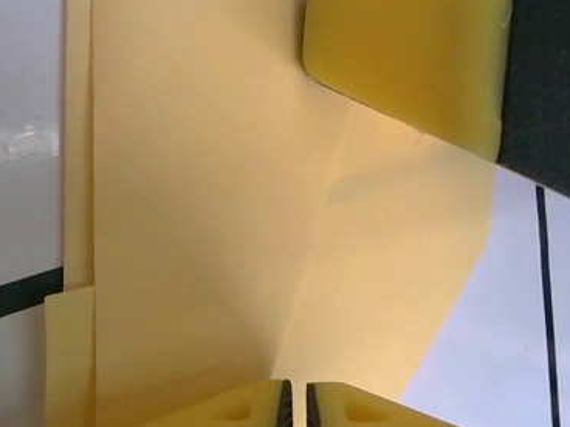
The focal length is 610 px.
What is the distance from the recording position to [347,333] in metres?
0.12

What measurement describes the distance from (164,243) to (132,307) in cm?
1.0

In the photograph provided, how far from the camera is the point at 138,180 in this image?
0.284ft

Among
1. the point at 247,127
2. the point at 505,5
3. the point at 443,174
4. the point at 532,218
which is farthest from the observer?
the point at 532,218

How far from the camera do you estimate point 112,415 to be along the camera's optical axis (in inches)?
3.46

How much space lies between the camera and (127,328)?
0.09 meters

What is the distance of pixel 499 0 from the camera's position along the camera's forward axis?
0.07 m

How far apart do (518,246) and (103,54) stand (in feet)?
0.35

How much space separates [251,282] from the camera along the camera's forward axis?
100 millimetres

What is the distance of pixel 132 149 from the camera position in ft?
0.28

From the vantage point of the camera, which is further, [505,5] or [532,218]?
[532,218]

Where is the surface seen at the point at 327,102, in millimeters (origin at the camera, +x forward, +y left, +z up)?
(107, -7, 19)

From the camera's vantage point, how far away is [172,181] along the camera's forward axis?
9.0cm

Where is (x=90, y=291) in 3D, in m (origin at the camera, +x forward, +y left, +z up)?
(0.084, 0.026, -0.011)

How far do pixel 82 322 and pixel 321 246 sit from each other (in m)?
0.04

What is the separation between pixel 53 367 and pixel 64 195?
0.075 ft

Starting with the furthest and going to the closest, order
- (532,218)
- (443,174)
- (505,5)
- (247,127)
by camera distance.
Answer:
(532,218), (443,174), (247,127), (505,5)

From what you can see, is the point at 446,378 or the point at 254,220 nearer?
the point at 254,220

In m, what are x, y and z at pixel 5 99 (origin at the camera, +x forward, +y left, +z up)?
(0.075, 0.035, 0.014)

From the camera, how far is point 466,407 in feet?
0.46

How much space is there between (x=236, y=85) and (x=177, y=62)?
0.01 metres

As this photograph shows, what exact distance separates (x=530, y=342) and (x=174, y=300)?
102 millimetres
